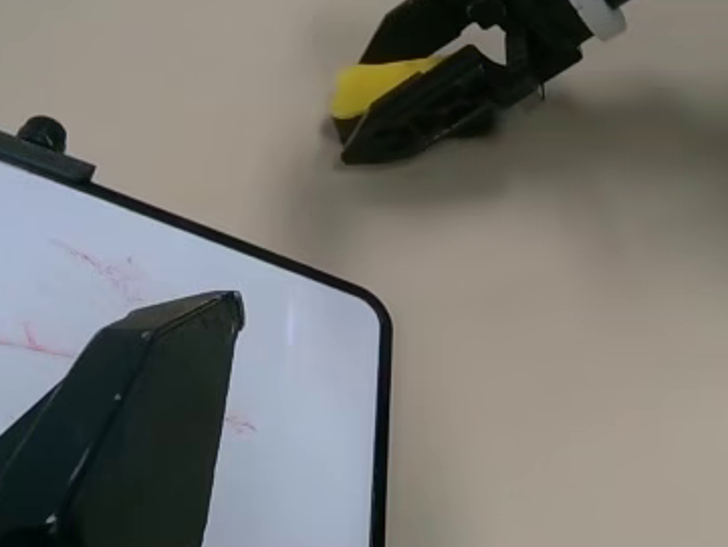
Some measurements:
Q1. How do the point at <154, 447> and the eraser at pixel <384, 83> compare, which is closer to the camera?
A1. point at <154, 447>

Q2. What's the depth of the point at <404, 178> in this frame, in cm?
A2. 36.0

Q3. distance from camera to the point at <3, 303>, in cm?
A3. 20.4

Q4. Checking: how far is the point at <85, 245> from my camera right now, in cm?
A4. 22.9

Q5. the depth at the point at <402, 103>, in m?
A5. 0.337

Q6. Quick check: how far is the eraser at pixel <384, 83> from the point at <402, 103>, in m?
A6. 0.017

